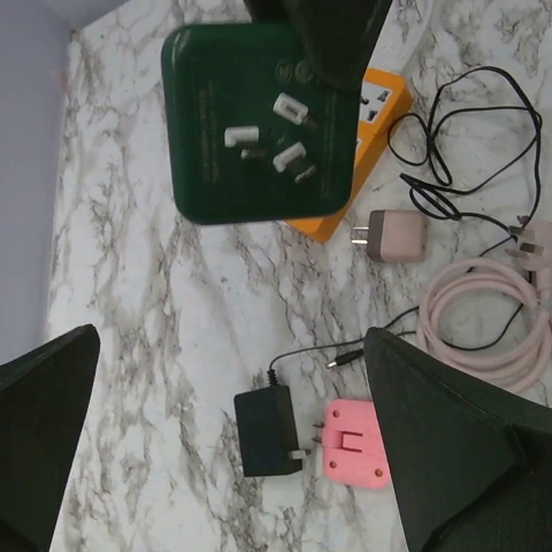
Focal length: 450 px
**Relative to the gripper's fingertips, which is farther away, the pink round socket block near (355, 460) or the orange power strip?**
orange power strip

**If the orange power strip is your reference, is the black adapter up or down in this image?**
down

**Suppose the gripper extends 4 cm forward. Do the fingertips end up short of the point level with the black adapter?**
Yes.

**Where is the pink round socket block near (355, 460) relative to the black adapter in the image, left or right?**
right

